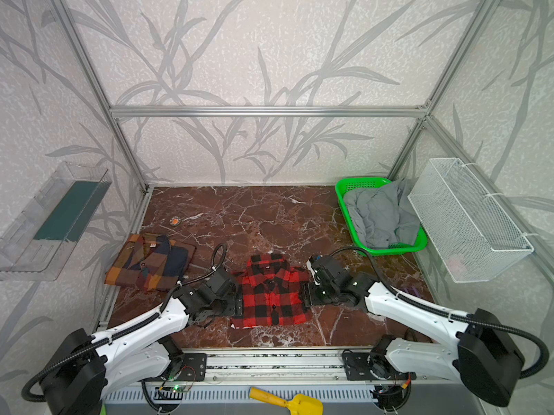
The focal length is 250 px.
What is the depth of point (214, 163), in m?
1.20
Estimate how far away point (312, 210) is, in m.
1.15
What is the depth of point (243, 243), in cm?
104.4
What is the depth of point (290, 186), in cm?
124.6
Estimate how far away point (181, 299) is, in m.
0.58
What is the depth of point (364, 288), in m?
0.59
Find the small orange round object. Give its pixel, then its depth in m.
(174, 221), 1.102 m
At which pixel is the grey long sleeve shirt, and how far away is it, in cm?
(384, 215), 109.7 cm
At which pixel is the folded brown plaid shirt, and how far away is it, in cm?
(143, 247), 96.9 cm
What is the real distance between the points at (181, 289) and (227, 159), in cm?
71.0
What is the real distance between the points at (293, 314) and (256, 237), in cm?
34.1
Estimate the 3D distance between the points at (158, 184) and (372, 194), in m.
1.02
